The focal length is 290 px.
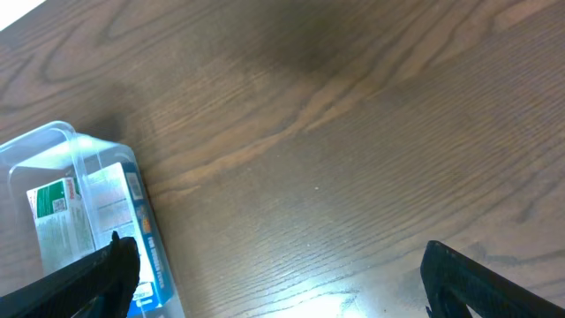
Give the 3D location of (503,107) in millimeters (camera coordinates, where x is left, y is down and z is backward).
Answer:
(-226, -51, -286)

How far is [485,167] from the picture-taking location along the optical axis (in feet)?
0.936

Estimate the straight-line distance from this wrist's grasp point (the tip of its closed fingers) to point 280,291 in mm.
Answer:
250

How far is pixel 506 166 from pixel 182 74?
373 millimetres

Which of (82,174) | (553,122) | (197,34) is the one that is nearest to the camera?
(553,122)

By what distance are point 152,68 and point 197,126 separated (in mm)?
101

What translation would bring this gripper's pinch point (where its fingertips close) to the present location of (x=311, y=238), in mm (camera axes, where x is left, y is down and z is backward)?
(-35, 53, -220)

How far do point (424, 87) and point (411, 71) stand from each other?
2.1cm

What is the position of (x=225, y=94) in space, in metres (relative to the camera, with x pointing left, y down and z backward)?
(0.065, -0.075, -0.344)

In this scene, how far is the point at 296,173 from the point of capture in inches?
12.69

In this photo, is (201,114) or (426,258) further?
(201,114)

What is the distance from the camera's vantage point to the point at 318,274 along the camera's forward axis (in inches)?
12.23

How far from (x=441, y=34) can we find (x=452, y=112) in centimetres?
8.4

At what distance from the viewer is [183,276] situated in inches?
13.41

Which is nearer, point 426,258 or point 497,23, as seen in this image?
point 426,258

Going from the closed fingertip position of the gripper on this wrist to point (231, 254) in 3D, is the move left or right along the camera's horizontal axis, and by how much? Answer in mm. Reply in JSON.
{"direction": "left", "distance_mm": 55}

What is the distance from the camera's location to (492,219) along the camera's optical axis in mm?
281

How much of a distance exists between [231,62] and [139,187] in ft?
0.611

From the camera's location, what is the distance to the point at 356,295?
0.302 metres

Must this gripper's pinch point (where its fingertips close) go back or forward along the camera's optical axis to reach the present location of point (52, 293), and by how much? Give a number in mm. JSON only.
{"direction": "back", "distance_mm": 34}

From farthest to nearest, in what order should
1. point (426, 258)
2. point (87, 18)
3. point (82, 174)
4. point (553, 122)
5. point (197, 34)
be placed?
1. point (87, 18)
2. point (197, 34)
3. point (82, 174)
4. point (553, 122)
5. point (426, 258)

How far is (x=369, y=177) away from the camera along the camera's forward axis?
307mm

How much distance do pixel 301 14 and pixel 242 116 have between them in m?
0.137

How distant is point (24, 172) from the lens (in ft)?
1.296

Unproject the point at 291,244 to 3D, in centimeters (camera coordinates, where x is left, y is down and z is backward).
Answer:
(-1.3, 9.6, -31.8)

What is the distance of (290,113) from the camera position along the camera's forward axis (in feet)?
1.076

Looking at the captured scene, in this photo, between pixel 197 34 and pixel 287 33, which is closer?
pixel 287 33
